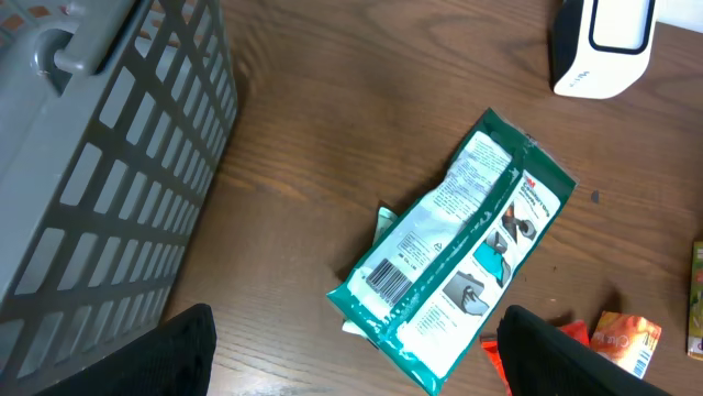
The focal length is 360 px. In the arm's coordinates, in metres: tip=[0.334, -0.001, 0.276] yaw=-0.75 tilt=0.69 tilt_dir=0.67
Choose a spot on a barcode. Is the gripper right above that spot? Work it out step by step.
Barcode: pixel (389, 282)
Spot straight below the gripper: (318, 292)
Gap right in the picture ~ 0.066 m
Gap up in the picture ~ 0.012 m
Picture right, in the arm's axes = (cos(yaw), sin(yaw)) = (cos(-0.75), sin(-0.75)) = (0.732, -0.682)
Picture up, in the arm's axes = (-sin(yaw), cos(yaw)) = (0.682, 0.732)
Move = gap right * picture right + gap up * picture up = 0.066 * (0.732, -0.682) + 0.012 * (0.682, 0.732) = (0.056, -0.036) m
Goal = tip + move = (0.334, -0.001) + (0.056, -0.036) = (0.390, -0.037) m
Length of the move = sqrt(0.056**2 + (-0.036)**2) = 0.067 m
Lined up (within 0.02 m)? 0.067 >= 0.02, so no
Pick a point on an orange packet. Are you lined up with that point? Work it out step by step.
Orange packet: pixel (626, 336)
Spot straight below the gripper: (318, 292)
Gap right in the picture ~ 0.304 m
Gap up in the picture ~ -0.038 m
Picture right, in the arm's axes = (cos(yaw), sin(yaw)) = (cos(-0.75), sin(-0.75)) = (0.732, -0.682)
Picture up, in the arm's axes = (-sin(yaw), cos(yaw)) = (0.682, 0.732)
Move = gap right * picture right + gap up * picture up = 0.304 * (0.732, -0.682) + (-0.038) * (0.682, 0.732) = (0.197, -0.235) m
Goal = tip + move = (0.334, -0.001) + (0.197, -0.235) = (0.531, -0.236) m
Length of the move = sqrt(0.197**2 + (-0.235)**2) = 0.307 m
Lined up (within 0.02 m)? 0.307 >= 0.02, so no
